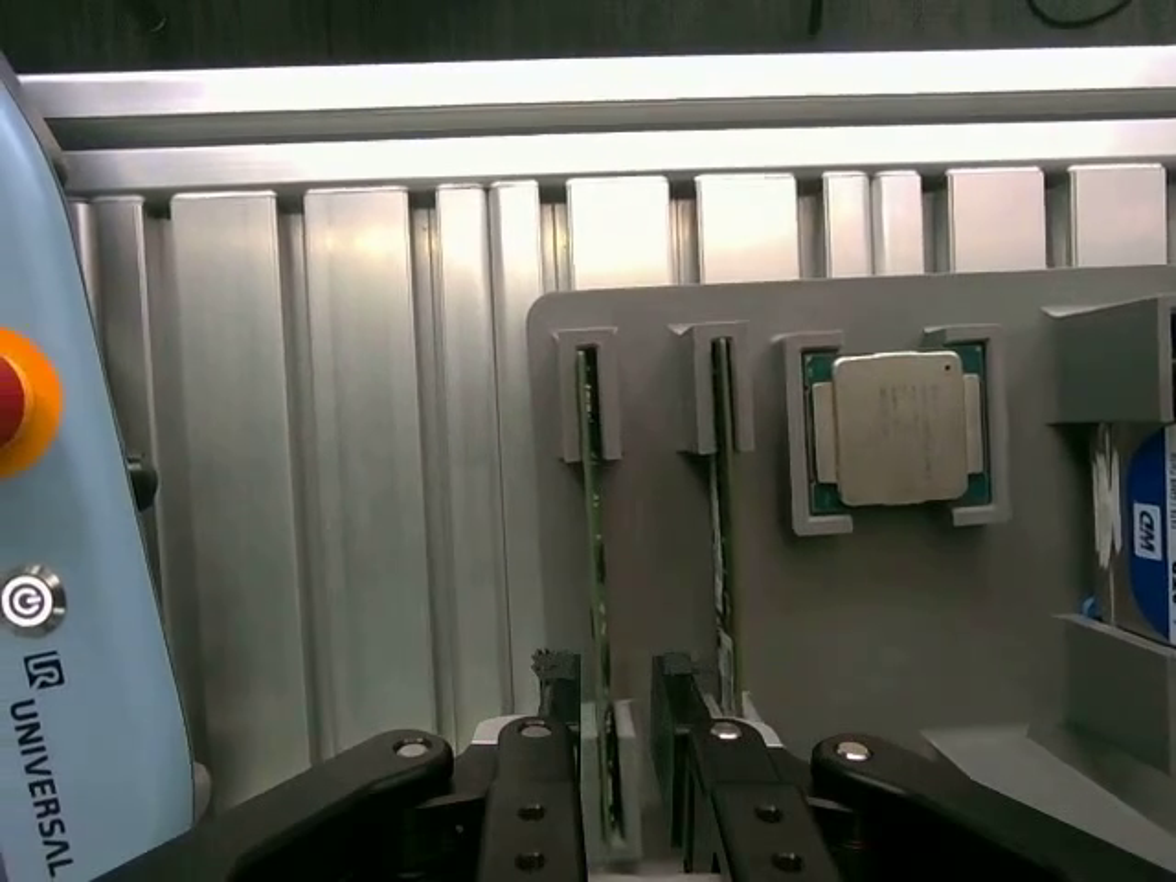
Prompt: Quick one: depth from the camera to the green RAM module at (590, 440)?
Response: Roughly 20 centimeters.

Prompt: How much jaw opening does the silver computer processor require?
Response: That'd be about 4 centimeters.

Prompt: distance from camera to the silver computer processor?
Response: It's about 21 centimeters away.

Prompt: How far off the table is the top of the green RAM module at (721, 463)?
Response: It reaches 4 centimeters.

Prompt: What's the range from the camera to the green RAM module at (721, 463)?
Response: Close to 20 centimeters.

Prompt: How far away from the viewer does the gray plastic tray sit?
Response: That's 22 centimeters.

